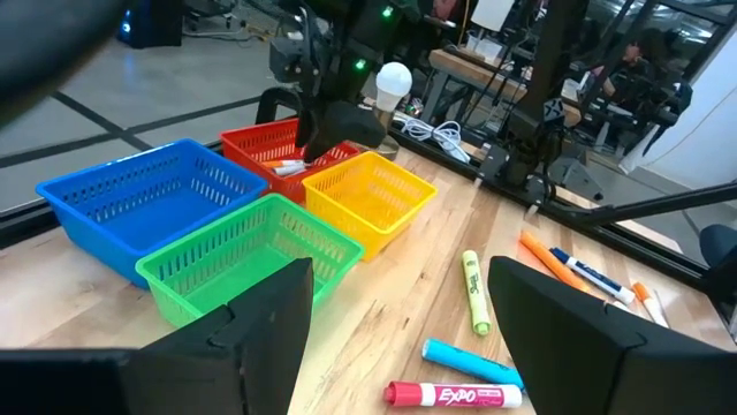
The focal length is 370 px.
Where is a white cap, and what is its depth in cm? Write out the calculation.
Location: (395, 75)
Endpoints: (394, 62), (394, 110)
Apparent size = 110 − 62 = 48 px
Actual size ≈ 7.4 cm
Depth = focal length × actual size ÷ apparent size = 370 × 7.4 ÷ 48 = 57.0 cm
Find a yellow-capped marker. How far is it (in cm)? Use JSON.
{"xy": [475, 283], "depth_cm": 42.5}
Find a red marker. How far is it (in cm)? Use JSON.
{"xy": [405, 393], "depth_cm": 28.6}
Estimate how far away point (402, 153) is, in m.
0.70
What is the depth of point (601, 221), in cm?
63.9
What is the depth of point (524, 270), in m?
0.09
